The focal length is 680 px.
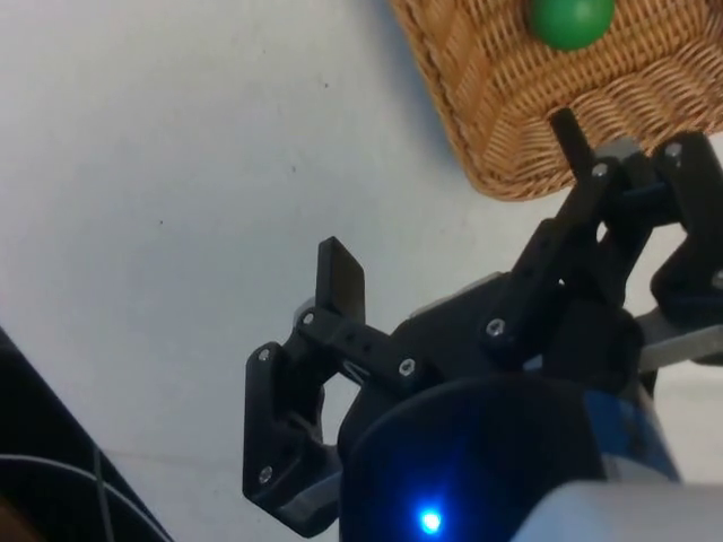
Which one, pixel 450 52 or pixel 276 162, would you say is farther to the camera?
pixel 276 162

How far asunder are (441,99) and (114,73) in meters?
0.214

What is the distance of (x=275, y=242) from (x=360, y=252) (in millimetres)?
67

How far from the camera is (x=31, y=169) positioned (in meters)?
0.492

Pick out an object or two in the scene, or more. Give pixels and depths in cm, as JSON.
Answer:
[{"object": "ball", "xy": [573, 20], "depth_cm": 37.1}]

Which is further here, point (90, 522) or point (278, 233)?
point (90, 522)

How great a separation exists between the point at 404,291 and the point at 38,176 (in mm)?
286

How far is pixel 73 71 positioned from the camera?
0.444m

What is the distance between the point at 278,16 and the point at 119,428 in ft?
1.463

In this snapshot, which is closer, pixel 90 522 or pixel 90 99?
pixel 90 99

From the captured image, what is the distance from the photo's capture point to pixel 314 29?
1.391ft

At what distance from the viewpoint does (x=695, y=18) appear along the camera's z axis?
0.406m

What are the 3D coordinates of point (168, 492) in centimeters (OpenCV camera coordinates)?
(-21.3, 22.9, 75.7)

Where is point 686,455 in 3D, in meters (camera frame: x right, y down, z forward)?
(0.324, 0.173, 0.696)

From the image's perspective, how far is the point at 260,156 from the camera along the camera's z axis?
482mm

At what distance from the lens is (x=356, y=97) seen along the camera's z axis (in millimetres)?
452

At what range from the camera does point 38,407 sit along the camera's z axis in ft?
2.364

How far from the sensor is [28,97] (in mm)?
457
